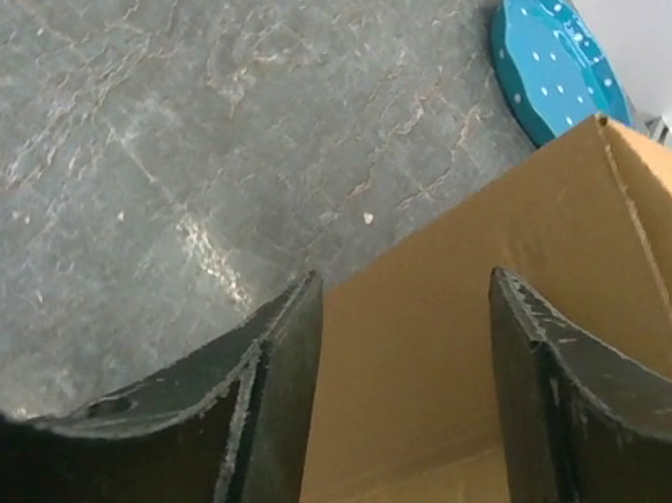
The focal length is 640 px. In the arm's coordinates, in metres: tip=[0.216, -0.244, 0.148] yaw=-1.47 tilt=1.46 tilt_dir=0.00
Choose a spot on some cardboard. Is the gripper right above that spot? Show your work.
Cardboard: pixel (614, 224)
Going straight down, the gripper lands at: (157, 401)
Gap right in the picture ≈ 0.027 m
Gap up in the picture ≈ 0.009 m
Picture right, in the arm's axes = (cos(yaw), sin(yaw)) = (cos(-1.47), sin(-1.47)) = (0.101, -0.995)
Picture up, in the arm's axes = (-sin(yaw), cos(yaw)) = (0.995, 0.101)
Move = gap right · picture right + gap up · picture up = 0.027 · (0.101, -0.995) + 0.009 · (0.995, 0.101) = (0.012, -0.026) m
Goal = tip + move = (0.216, -0.244) + (0.012, -0.026) = (0.228, -0.270) m
Length of the move = √(0.012² + (-0.026)²) = 0.029 m
Lined up (within 0.02 m)? 0.029 ≥ 0.02, so no
